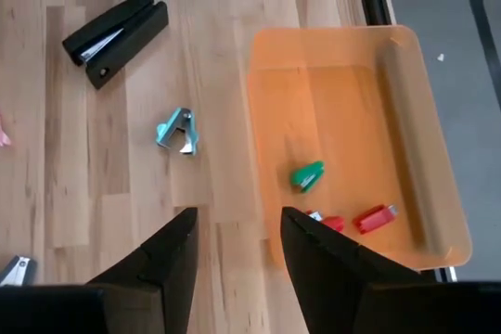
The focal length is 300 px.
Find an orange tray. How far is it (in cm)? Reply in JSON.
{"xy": [342, 102], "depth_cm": 37.4}
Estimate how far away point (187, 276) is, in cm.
8.3
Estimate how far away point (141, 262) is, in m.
0.07
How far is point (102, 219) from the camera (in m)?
0.31
